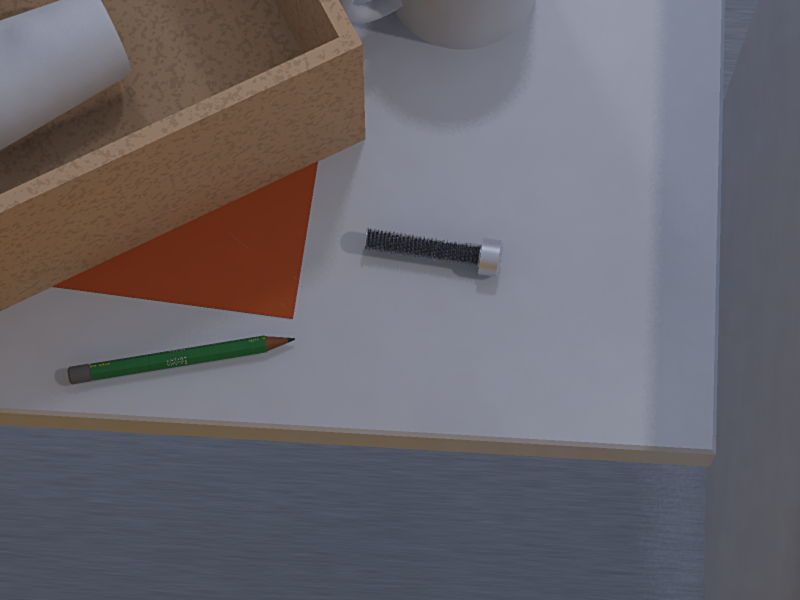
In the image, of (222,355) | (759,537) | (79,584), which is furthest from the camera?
(79,584)

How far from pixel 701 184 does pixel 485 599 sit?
902 millimetres

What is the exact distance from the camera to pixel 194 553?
6.799 feet

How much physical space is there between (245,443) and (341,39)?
1025 millimetres

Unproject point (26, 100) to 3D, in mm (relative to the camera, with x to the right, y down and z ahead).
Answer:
(-184, -98, 1175)

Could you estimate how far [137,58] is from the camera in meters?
1.237

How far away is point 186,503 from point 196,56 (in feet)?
2.969

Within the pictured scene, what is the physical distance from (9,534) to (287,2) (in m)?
0.979

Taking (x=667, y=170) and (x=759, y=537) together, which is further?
(x=759, y=537)

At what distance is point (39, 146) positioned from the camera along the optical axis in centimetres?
122.2

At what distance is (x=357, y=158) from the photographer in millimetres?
1224

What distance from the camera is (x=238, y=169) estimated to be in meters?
1.180

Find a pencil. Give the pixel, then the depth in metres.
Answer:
[174,358], 1.182 metres

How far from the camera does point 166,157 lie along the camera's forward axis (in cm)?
112.2

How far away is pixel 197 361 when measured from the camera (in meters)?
1.184

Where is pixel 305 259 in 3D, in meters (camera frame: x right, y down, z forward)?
(-0.048, -0.020, 1.207)

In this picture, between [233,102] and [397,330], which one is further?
[397,330]

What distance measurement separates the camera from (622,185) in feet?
4.002
